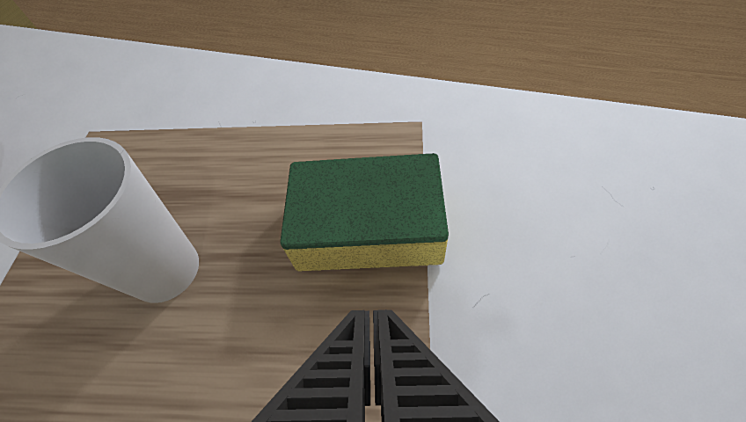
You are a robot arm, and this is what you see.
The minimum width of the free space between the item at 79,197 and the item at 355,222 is 2.6 in.
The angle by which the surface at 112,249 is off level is 84 degrees.
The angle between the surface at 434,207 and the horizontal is 0 degrees.
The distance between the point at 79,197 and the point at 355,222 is 6.5 in.
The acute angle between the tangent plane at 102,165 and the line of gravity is 6 degrees.
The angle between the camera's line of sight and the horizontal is 57 degrees.
